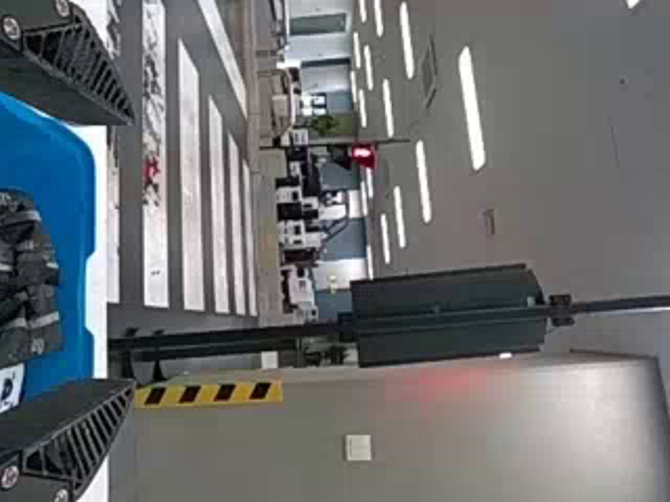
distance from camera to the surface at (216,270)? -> Approximately 4.37 m.
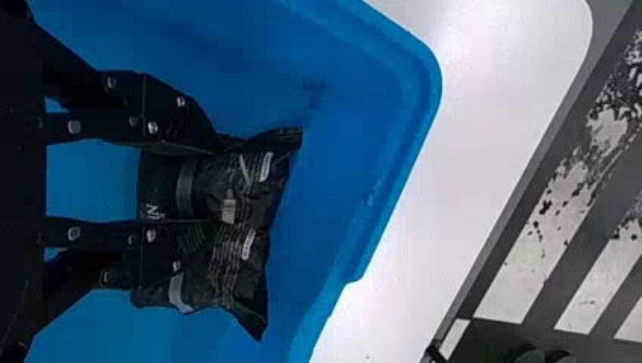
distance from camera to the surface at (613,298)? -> Approximately 1.93 m.
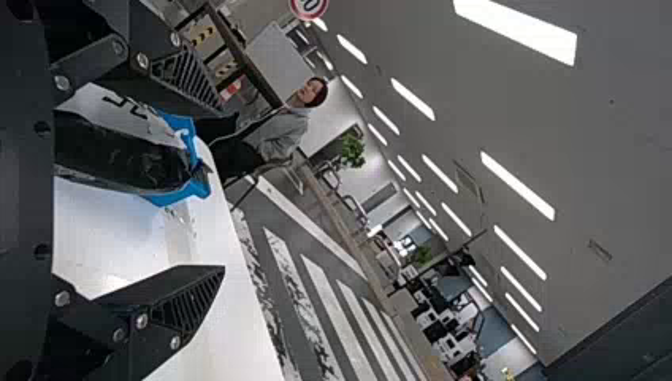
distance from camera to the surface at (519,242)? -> Approximately 5.84 m.
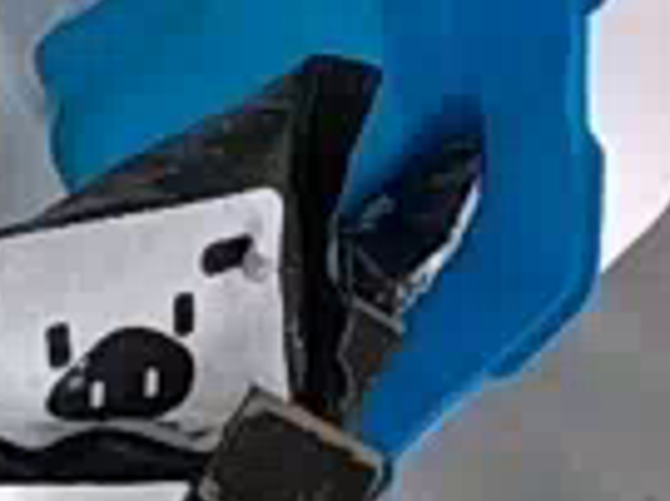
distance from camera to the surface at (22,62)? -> Approximately 0.37 m.
